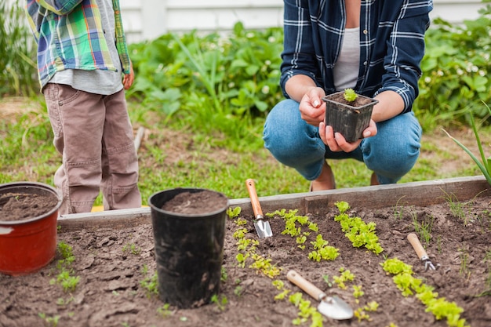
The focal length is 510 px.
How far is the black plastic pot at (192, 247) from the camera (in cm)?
143.0
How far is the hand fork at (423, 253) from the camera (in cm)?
175.2
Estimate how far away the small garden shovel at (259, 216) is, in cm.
196.1
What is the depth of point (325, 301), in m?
1.481
